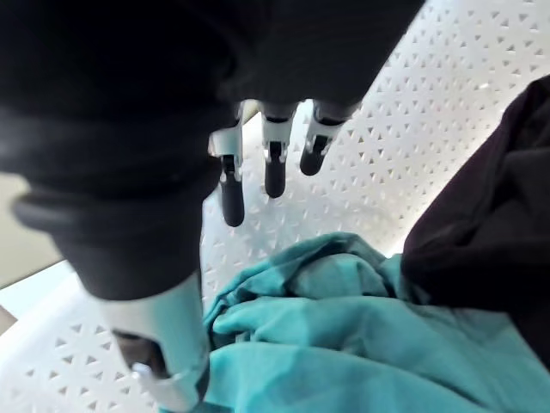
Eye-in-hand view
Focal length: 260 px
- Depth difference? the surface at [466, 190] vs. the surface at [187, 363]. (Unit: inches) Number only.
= 2.5
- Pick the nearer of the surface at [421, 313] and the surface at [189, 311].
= surface at [189, 311]
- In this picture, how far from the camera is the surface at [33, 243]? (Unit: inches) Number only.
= 7.4
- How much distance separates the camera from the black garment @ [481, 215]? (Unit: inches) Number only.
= 4.7
